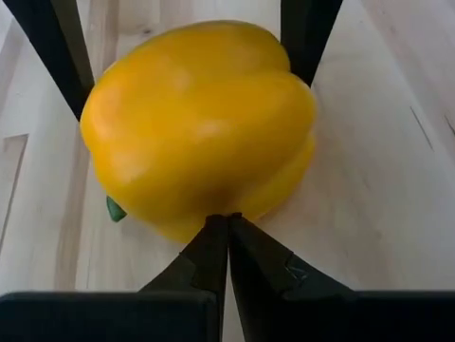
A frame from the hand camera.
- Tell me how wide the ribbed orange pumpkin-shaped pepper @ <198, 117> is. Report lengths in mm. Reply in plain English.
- The ribbed orange pumpkin-shaped pepper @ <198, 117> has a width of 69 mm.
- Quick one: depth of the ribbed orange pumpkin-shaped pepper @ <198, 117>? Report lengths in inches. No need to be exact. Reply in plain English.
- From the viewpoint of this photo, the ribbed orange pumpkin-shaped pepper @ <198, 117> is 3 in away.
